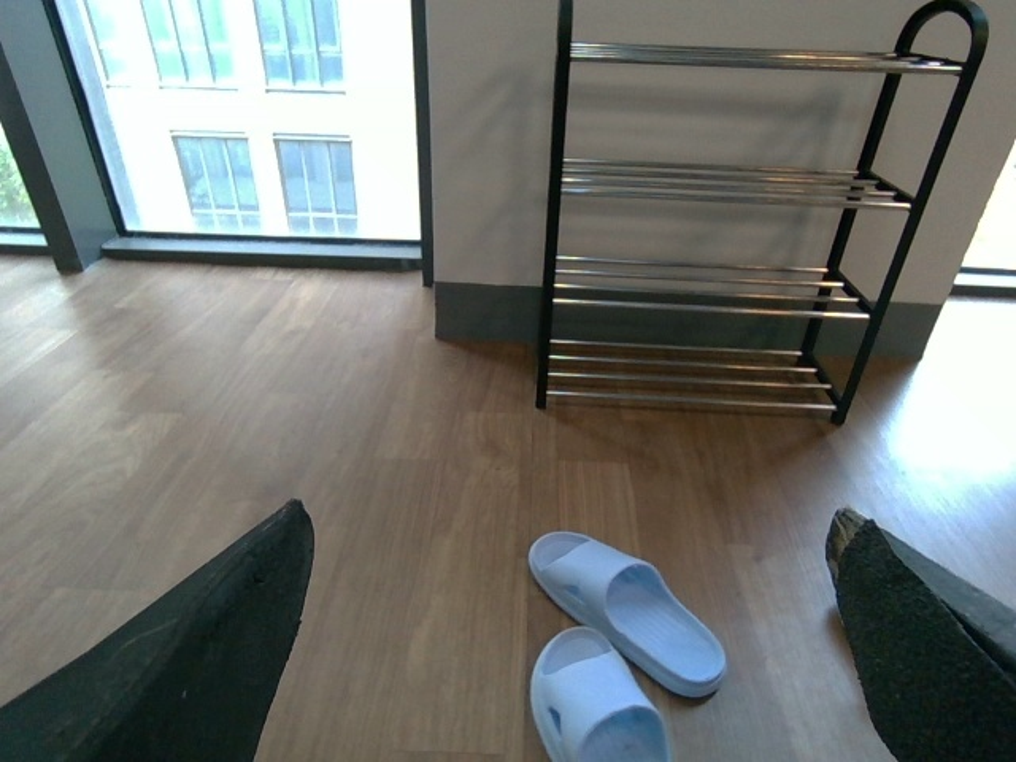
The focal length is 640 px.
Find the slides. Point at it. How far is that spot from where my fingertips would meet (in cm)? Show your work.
Where the fingertips would meet: pixel (562, 523), depth ~ 10.2 cm
Slides: pixel (627, 610), depth ~ 67.8 cm
Forward = object depth - fingertip depth = 67.8 - 10.2 = 57.6 cm
Right of the fingertips ~ 12.0 cm
Down from the fingertips ~ 21.5 cm
Total distance = sqrt(forward**2 + right**2 + down**2) = sqrt(57.6**2 + 12.0**2 + 21.5**2) = 62.6 cm
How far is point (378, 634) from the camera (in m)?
0.672
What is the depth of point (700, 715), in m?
0.610
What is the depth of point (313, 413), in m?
1.004
